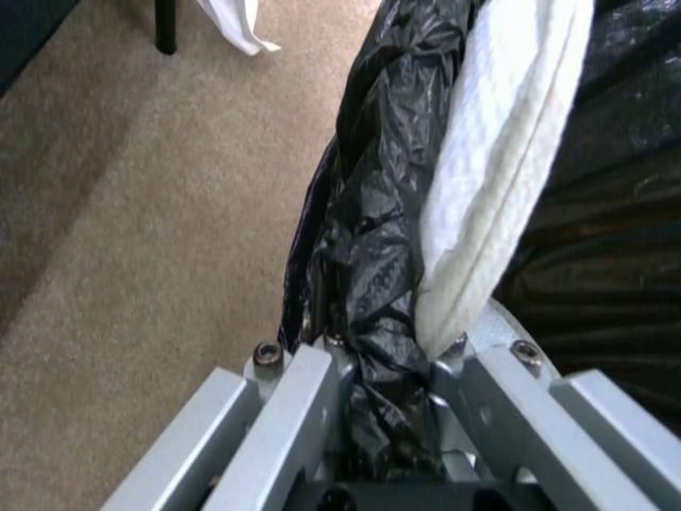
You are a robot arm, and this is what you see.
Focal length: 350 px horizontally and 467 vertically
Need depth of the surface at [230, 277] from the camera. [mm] 428 millimetres.
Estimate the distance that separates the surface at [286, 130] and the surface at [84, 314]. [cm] I'd say 31.2 centimetres.
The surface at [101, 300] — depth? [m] About 0.365 metres from the camera.
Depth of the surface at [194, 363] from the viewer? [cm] Roughly 38.4 centimetres.
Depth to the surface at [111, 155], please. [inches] That's 16.2 inches.
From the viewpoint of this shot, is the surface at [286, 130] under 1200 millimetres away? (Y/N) Y
